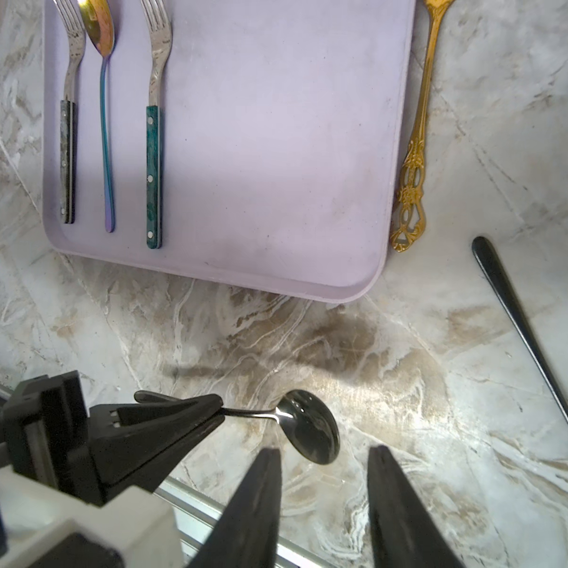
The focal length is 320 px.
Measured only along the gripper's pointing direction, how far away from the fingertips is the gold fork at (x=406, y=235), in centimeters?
Something like 13.5 centimeters.
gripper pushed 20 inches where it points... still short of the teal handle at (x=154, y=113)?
No.
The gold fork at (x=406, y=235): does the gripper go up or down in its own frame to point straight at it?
For pointing at the gold fork at (x=406, y=235), the required vertical shift in the tool frame is up.
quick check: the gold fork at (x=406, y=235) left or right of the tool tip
Right, I think.
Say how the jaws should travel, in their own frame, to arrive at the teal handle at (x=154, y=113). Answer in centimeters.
Go 15.1 centimeters left, 8.7 centimeters up and 24.2 centimeters forward.
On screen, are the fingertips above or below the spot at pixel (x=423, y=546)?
In the picture, the fingertips are above the spot at pixel (x=423, y=546).
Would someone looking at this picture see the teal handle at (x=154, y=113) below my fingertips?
No.
